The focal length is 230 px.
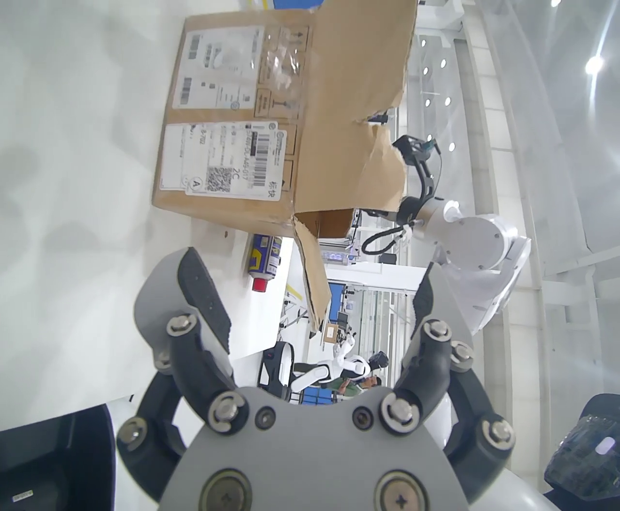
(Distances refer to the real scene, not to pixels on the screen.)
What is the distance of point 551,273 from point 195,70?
627.9 cm

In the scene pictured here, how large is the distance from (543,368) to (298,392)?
15.673 feet

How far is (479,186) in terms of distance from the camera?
18.180 ft

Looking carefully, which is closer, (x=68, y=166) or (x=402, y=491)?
(x=402, y=491)

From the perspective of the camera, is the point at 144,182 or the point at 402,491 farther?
the point at 144,182

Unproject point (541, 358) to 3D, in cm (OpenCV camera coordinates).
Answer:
(438.0, 202.1, 419.7)

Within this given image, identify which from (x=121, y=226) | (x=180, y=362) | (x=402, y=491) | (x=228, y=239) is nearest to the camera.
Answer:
(x=402, y=491)

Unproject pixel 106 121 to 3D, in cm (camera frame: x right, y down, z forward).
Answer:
(-18.8, -11.9, 19.3)

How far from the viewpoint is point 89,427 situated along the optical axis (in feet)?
1.574

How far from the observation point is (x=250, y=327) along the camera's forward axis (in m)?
0.608

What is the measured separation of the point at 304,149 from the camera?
0.702 feet

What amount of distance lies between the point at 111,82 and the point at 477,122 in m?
7.520

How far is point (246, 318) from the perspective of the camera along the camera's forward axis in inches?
22.85

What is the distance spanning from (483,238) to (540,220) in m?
6.167

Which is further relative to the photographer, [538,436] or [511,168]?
[511,168]

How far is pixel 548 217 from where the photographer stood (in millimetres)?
4362

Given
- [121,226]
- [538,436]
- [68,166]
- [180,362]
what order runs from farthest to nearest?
1. [538,436]
2. [121,226]
3. [68,166]
4. [180,362]

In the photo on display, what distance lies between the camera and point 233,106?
23.5cm

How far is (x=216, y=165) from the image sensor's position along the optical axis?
0.237 m

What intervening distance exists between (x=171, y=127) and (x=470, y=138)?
7466 mm

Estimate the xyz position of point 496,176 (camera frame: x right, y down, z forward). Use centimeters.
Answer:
(405.4, -179.1, 505.0)

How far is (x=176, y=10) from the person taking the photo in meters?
0.244

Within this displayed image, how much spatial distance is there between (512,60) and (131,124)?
25.691 feet
